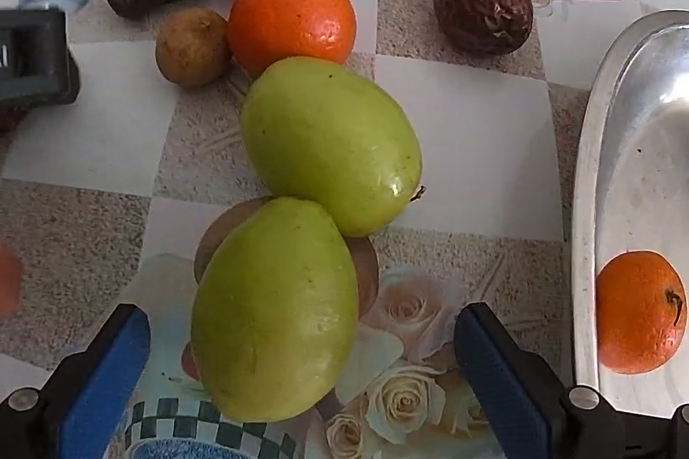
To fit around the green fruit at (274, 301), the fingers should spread 3.7 cm.
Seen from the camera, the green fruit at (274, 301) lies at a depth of 8.7 cm.
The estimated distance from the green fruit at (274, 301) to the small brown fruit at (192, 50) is 8.4 cm.
